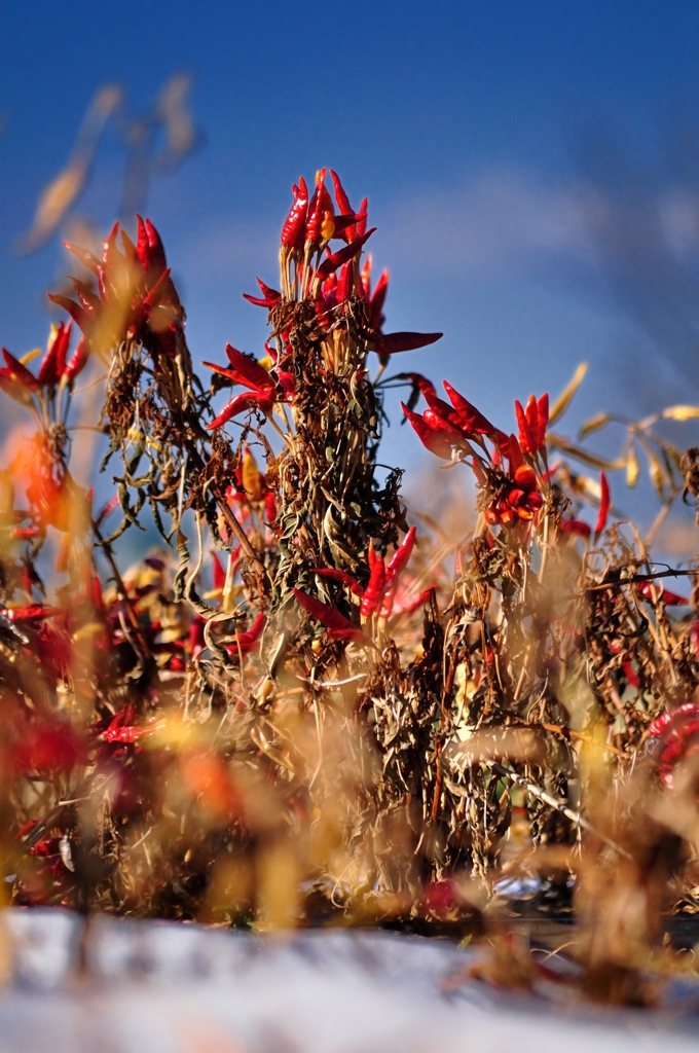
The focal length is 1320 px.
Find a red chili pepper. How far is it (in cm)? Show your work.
Position in the image: (397, 572)
Edges: (381, 617), (411, 527)
Size in pixels = √((411 − 381)² + (617 − 527)²) = 95 px
Real size ≈ 6.0 cm
Depth = focal length × real size / size in pixels = 1320 × 6.0 / 95 = 83.4 cm
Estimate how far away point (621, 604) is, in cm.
87.9
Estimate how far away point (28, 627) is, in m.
0.916
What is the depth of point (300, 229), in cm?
84.1
